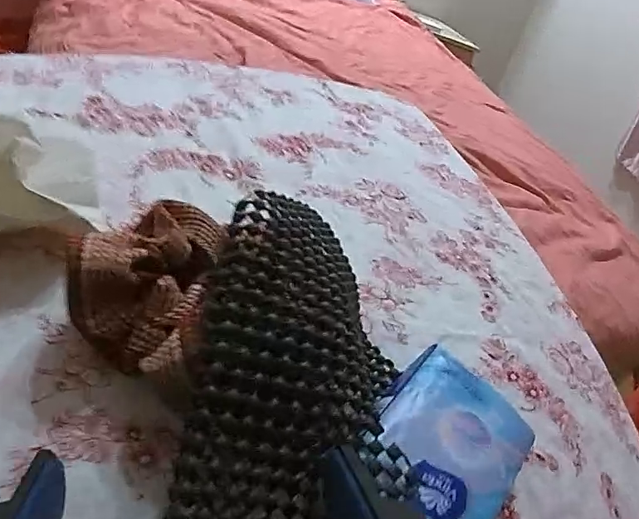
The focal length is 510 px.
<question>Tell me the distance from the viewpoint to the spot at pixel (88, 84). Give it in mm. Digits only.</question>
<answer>267</answer>
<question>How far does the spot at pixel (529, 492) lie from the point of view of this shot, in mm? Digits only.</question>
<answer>165</answer>
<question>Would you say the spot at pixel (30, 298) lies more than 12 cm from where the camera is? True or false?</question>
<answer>true</answer>
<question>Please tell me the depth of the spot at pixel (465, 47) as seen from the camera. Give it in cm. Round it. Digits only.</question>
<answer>228</answer>
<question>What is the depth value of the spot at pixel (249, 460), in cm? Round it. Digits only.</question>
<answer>11</answer>
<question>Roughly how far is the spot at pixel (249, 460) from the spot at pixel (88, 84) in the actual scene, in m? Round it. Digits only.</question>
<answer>0.25</answer>
